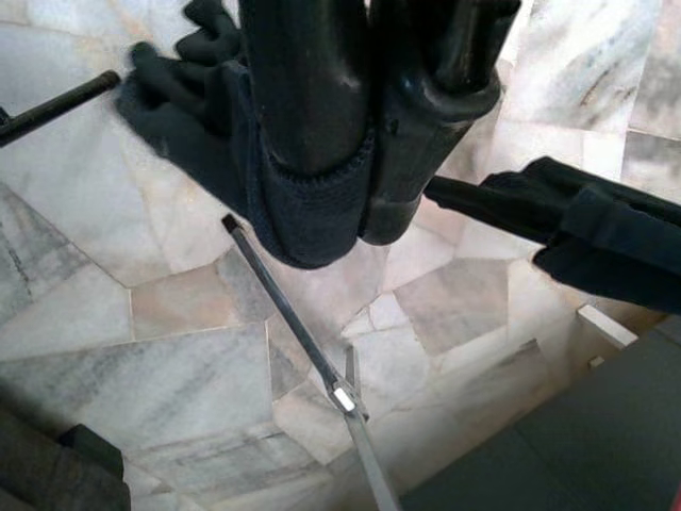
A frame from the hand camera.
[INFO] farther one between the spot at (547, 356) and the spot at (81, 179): spot at (547, 356)
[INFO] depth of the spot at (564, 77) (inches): 31.0
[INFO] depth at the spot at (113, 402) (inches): 31.8
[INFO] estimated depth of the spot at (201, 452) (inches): 36.2
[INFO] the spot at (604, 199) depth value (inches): 11.7
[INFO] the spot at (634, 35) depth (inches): 31.6
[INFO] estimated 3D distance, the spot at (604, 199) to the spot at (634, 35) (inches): 28.8
